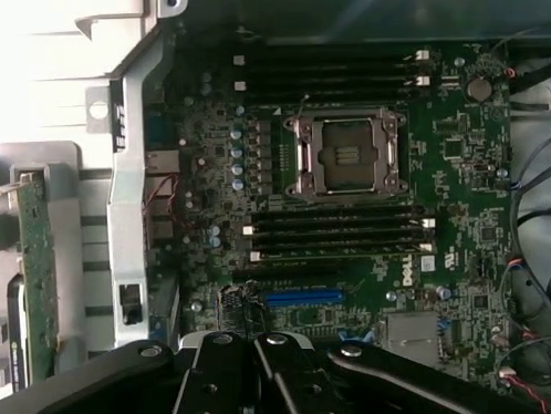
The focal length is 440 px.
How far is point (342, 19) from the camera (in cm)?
29.8
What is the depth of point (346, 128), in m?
0.359
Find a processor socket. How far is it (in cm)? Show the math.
Pixel: (346, 147)
Edges: (297, 158), (396, 154)
Apparent size = sqrt((396 - 297)^2 + (158 - 154)^2) = 99 px
True size ≈ 8.3 cm
Depth = focal length * true size / apparent size = 440 * 8.3 / 99 = 36.9 cm
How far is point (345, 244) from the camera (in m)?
0.361
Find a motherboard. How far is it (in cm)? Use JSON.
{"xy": [326, 203], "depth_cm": 36.0}
